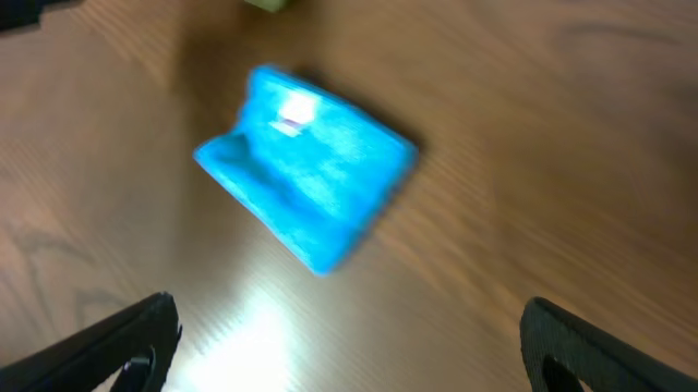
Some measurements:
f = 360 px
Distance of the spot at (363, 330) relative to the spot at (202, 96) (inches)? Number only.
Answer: 10.9
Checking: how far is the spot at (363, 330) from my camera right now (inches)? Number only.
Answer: 11.6
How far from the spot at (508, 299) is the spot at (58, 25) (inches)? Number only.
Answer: 22.3
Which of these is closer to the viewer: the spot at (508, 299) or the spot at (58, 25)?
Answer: spot at (508, 299)
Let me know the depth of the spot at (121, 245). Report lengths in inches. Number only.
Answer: 13.7
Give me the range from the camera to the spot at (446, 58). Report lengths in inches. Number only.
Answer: 12.9
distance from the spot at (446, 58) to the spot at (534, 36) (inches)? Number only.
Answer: 3.1
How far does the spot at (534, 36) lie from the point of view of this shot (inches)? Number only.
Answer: 12.5
